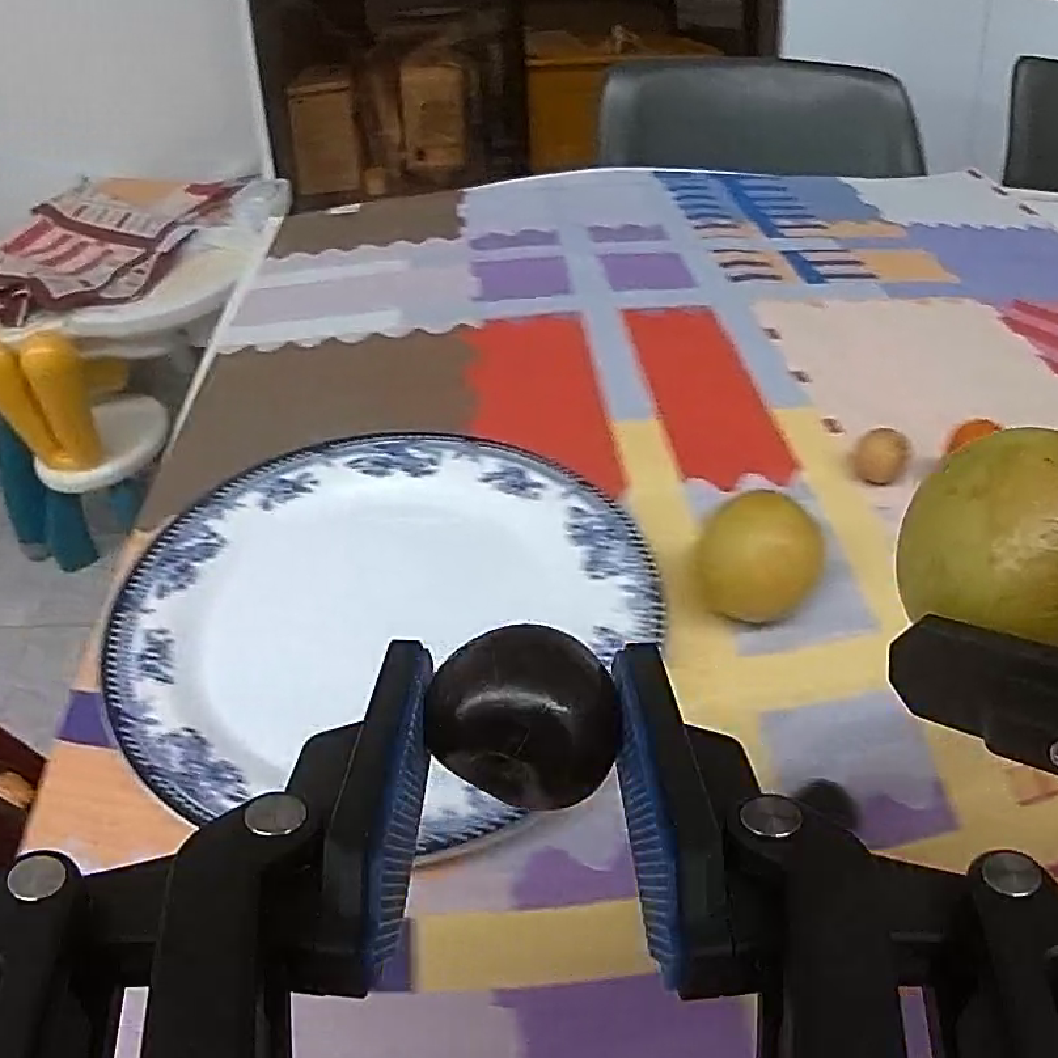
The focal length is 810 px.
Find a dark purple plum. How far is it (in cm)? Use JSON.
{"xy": [525, 732], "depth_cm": 10.5}
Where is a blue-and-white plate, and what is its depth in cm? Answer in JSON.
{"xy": [322, 595], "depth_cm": 31.4}
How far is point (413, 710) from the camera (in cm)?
10.7
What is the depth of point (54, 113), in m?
1.379
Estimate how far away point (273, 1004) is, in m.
0.058
